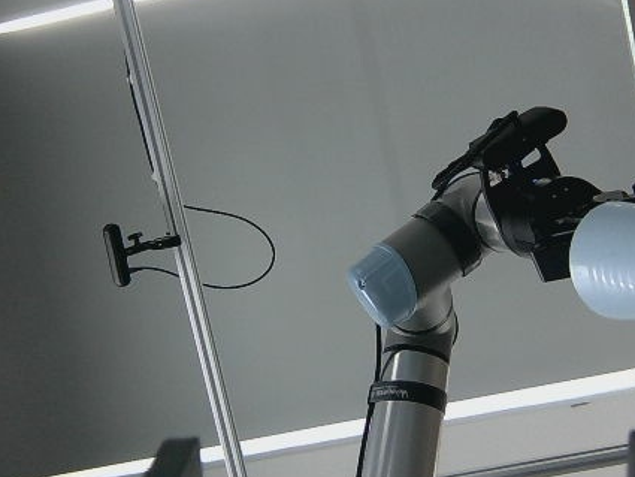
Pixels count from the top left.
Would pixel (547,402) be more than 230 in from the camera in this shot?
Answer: No.
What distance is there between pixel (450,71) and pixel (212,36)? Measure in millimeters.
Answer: 877 mm.
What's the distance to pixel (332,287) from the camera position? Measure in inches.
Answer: 102.6 in.
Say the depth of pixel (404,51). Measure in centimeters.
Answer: 243.9 cm.
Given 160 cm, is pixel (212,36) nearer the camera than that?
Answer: No.
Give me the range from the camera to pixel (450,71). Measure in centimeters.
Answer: 242.6 cm.
